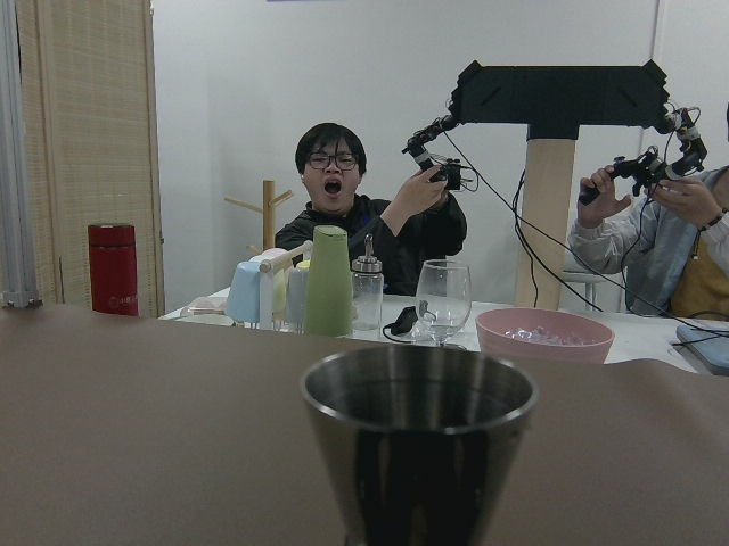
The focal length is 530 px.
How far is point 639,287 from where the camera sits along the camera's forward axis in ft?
5.039

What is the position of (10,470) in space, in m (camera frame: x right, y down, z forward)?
(-0.249, 0.137, 0.370)

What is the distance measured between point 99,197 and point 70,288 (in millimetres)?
299

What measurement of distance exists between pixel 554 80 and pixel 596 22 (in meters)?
1.452

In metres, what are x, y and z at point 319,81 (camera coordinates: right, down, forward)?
(-0.216, -0.923, 2.508)

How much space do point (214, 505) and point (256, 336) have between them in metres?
0.343

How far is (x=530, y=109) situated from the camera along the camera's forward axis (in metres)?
1.134

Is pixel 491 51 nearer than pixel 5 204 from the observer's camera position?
No

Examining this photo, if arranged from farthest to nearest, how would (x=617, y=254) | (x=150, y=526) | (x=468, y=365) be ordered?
(x=617, y=254) > (x=150, y=526) > (x=468, y=365)

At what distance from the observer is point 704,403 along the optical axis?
0.512 metres

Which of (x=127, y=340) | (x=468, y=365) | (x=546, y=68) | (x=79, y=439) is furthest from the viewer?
(x=546, y=68)

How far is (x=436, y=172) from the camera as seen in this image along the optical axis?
4.092ft

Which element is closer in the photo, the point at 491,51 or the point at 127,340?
the point at 127,340

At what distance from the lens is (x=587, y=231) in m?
1.331

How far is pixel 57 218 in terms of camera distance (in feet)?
5.028

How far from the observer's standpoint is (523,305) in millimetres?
1213

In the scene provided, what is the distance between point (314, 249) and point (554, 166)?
0.659 m

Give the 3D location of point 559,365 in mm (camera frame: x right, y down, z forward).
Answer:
(224, 103, 610)

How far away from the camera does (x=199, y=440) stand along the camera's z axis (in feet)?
1.378

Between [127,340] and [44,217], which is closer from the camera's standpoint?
[127,340]

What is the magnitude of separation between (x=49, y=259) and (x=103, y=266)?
3.018ft

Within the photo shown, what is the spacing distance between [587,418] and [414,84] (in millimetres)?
2203

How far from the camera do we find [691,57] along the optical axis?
220.2 centimetres
